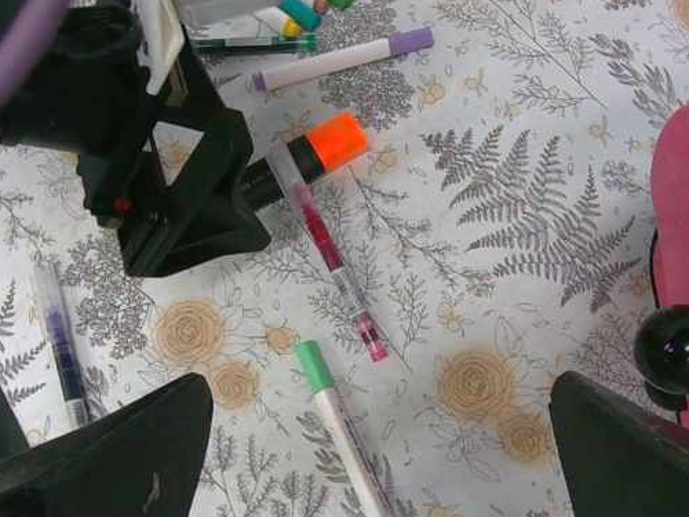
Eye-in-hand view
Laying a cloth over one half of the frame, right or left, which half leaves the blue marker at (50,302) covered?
left

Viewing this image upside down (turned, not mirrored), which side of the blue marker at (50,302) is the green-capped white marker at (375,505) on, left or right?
left

